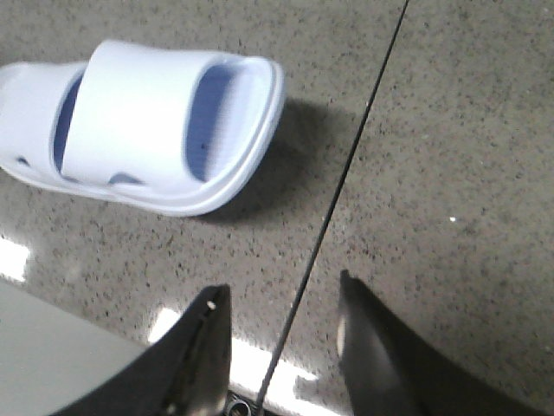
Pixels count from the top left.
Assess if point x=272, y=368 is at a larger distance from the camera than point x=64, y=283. no
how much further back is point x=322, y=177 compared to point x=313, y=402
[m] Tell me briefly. Something like 0.046 m.
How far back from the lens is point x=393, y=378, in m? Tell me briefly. Point x=393, y=378 sits about 0.070 m away.
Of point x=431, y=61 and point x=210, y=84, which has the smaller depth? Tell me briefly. Point x=210, y=84 is the nearer one.
